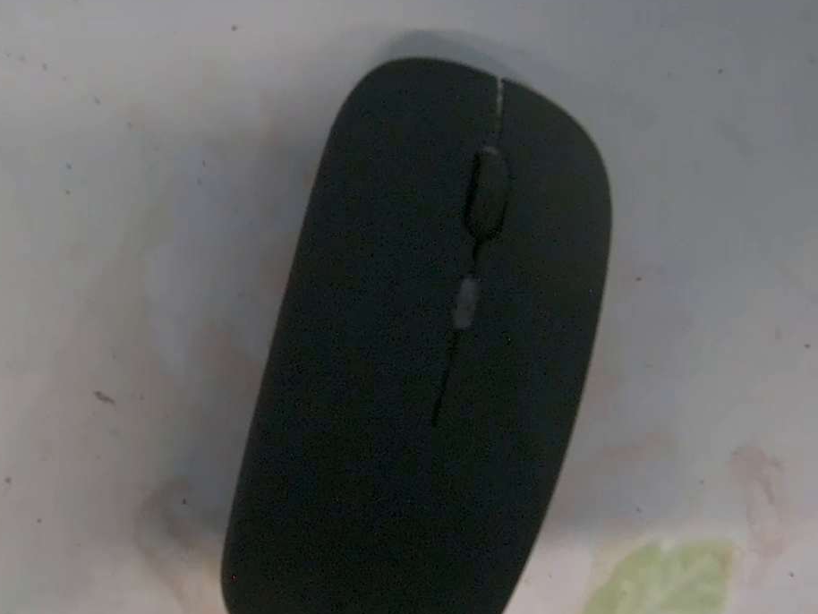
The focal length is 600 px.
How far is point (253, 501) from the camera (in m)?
0.108
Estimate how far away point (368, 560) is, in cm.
10.9
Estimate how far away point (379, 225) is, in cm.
10.5
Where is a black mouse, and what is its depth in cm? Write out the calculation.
Position in the image: (416, 371)
Endpoints: (272, 338), (576, 416)
Apparent size = sqrt((576 - 272)^2 + (416 - 338)^2) = 314 px
Real size ≈ 5.9 cm
Depth = focal length * real size / apparent size = 600 * 5.9 / 314 = 11.3 cm
